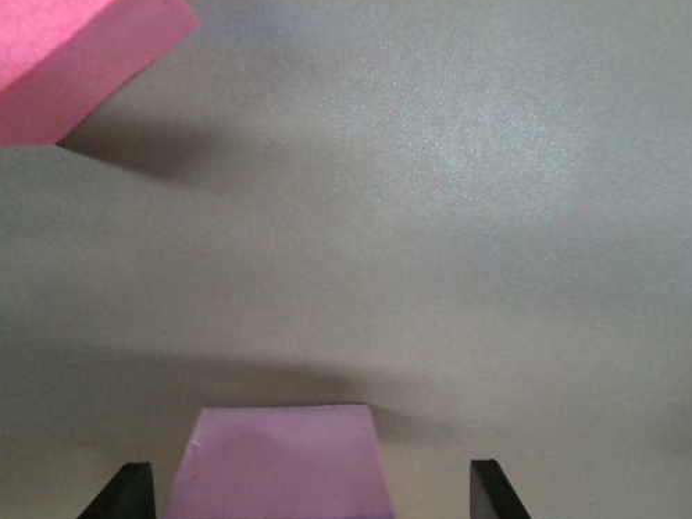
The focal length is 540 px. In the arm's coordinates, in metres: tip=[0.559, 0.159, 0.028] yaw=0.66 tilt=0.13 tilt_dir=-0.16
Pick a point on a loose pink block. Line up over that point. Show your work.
Loose pink block: pixel (282, 496)
Where the gripper would land: (312, 469)
Offset right in the image ≈ -0.009 m
Offset up in the image ≈ 0.005 m, ignoring height (the point only appears below the landing spot because of the viewpoint)
Image right, in the arm's axes = (cos(yaw), sin(yaw)) = (cos(0.66), sin(0.66)) = (0.790, 0.613)
Image up, in the arm's axes = (-sin(yaw), cos(yaw)) = (-0.613, 0.790)
Move = offset right × image right + offset up × image up = -0.009 × (0.790, 0.613) + 0.005 × (-0.613, 0.790) = (-0.010, -0.002) m
Goal = tip + move = (0.559, 0.159) + (-0.010, -0.002) = (0.549, 0.157) m
Length of the move = √((-0.010)² + (-0.002)²) = 0.010 m
Lined up before the move (within 0.02 m)? 0.010 < 0.02, so yes
